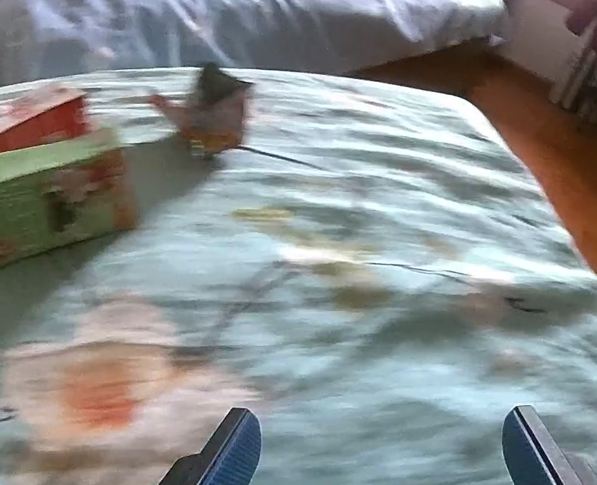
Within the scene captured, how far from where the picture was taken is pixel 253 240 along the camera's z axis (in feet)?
0.72

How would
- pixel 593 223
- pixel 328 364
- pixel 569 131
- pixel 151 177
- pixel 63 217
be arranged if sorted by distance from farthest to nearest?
pixel 569 131 → pixel 593 223 → pixel 151 177 → pixel 63 217 → pixel 328 364

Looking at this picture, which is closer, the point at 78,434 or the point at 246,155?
the point at 78,434

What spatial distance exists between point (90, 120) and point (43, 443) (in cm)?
24.3

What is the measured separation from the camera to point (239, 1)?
58.4 centimetres

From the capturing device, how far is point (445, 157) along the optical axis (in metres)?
0.30

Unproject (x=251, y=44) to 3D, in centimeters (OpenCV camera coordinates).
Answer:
(-8.0, -30.0, 62.2)

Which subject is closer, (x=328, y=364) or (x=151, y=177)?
(x=328, y=364)

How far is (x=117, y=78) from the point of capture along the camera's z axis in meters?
0.36

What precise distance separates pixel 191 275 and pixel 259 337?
0.05 metres

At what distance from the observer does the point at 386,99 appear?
369mm

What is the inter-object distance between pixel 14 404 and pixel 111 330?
5.3cm

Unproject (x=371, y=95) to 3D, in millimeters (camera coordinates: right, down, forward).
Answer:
(60, -130, 372)

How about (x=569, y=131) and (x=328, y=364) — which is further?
(x=569, y=131)

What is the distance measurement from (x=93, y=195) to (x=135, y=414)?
107 millimetres

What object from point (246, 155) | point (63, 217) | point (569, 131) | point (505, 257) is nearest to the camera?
point (63, 217)

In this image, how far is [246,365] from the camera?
0.17m

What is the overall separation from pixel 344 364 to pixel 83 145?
0.515 ft

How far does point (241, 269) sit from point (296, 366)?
56 mm

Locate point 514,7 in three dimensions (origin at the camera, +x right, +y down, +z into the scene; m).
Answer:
(1.189, -1.455, 2.134)

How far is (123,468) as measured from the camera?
0.418ft

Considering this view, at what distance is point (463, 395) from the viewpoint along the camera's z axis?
0.16m

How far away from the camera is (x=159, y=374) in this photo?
15.7 cm
